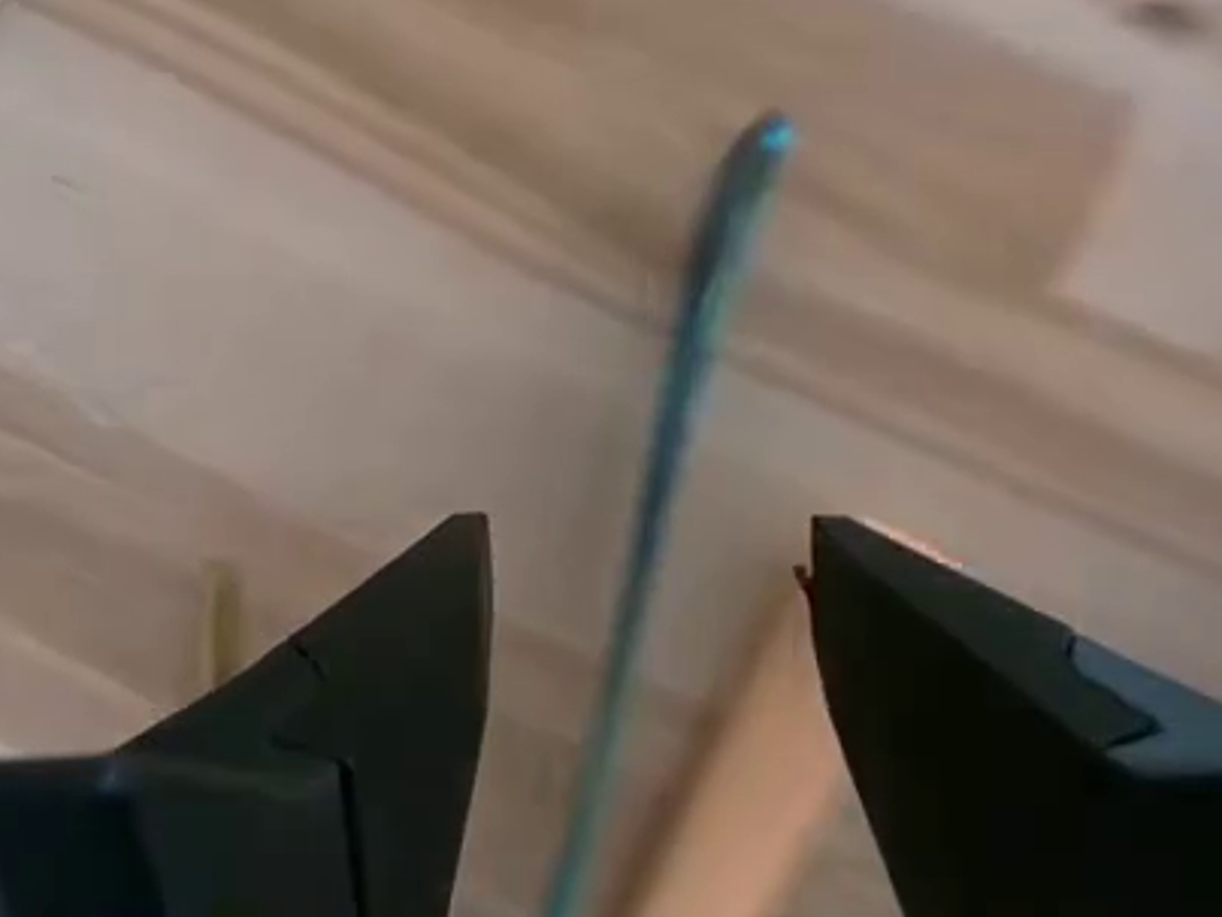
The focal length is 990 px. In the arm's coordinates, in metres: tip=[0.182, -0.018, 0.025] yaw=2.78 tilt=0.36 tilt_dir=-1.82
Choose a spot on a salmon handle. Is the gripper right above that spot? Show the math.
Salmon handle: pixel (748, 742)
Where the gripper would land: (649, 498)
Gap right in the image ≈ 0.015 m
Gap up in the image ≈ -0.038 m
Image right, in the arm's axes = (cos(yaw), sin(yaw)) = (cos(2.78), sin(2.78)) = (-0.935, 0.354)
Image up, in the arm's axes = (-sin(yaw), cos(yaw)) = (-0.354, -0.935)
Move = gap right × image right + gap up × image up = 0.015 × (-0.935, 0.354) + (-0.038) × (-0.354, -0.935) = (-0.001, 0.041) m
Goal = tip + move = (0.182, -0.018) + (-0.001, 0.041) = (0.181, 0.023) m
Length of the move = √((-0.001)² + 0.041²) = 0.041 m
Lined up (within 0.02 m)? 0.041 ≥ 0.02, so no
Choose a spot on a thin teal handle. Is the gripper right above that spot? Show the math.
Thin teal handle: pixel (685, 397)
Where the gripper would land: (649, 498)
Gap right in the image ≈ 0.005 m
Gap up in the image ≈ 0.016 m
Image right, in the arm's axes = (cos(yaw), sin(yaw)) = (cos(2.78), sin(2.78)) = (-0.935, 0.354)
Image up, in the arm's axes = (-sin(yaw), cos(yaw)) = (-0.354, -0.935)
Move = gap right × image right + gap up × image up = 0.005 × (-0.935, 0.354) + 0.016 × (-0.354, -0.935) = (-0.010, -0.013) m
Goal = tip + move = (0.182, -0.018) + (-0.010, -0.013) = (0.172, -0.031) m
Length of the move = √((-0.010)² + (-0.013)²) = 0.016 m
Lined up (within 0.02 m)? 0.016 < 0.02, so yes
